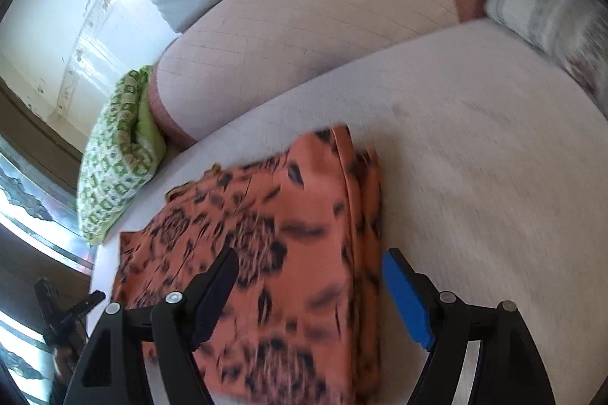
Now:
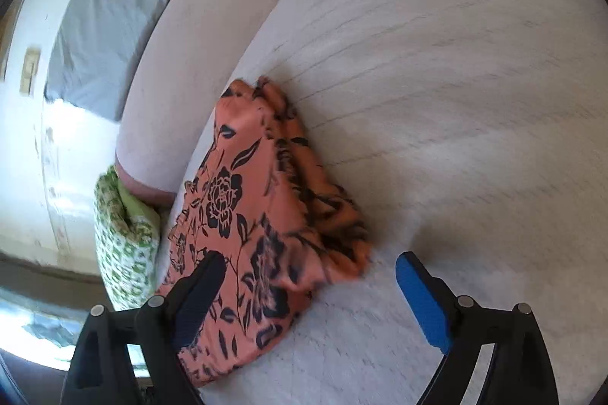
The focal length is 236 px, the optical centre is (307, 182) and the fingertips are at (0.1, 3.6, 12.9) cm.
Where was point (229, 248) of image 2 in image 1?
[240, 303]
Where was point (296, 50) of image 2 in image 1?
[419, 144]
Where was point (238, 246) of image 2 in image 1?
[251, 316]
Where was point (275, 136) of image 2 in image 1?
[353, 265]
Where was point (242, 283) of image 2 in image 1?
[239, 345]
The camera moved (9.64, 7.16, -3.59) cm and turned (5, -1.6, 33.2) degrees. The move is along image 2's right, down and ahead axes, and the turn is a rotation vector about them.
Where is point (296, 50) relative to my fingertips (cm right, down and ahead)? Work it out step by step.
Match in image 1: (419, 144)
Lens distortion: too large to triangulate
Depth ≈ 24.6 cm
Right of the camera ≈ -1.2 cm
Down from the camera ≈ -15.5 cm
From the fingertips = (right, down, depth) - fingertips = (-1.2, -15.5, 24.6) - (0.1, 3.6, 12.9) = (-1.3, -19.1, 11.7) cm
If I closed now, would that point be between the fingertips? no
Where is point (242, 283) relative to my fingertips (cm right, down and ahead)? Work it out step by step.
Match in image 1: (239, 345)
Lens distortion: too large to triangulate
Depth ≈ 18.3 cm
Right of the camera ≈ -5.5 cm
Down from the camera ≈ 8.6 cm
From the fingertips = (right, down, depth) - fingertips = (-5.5, 8.6, 18.3) - (0.1, 3.6, 12.9) = (-5.6, 5.0, 5.4) cm
If I closed now, would that point be between the fingertips? no
